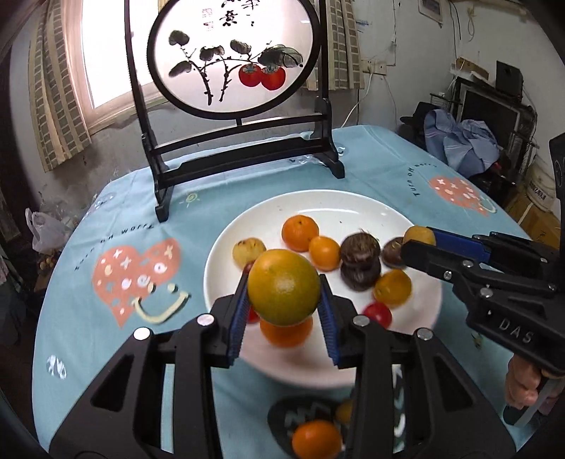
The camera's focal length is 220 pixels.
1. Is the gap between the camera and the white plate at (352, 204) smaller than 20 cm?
no
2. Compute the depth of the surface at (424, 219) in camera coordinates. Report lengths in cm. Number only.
28.2
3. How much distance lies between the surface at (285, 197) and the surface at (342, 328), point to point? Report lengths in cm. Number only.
24.7
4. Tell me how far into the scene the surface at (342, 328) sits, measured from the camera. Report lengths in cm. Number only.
7.6
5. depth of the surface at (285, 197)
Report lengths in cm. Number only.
30.9
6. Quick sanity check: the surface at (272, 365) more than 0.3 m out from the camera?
no
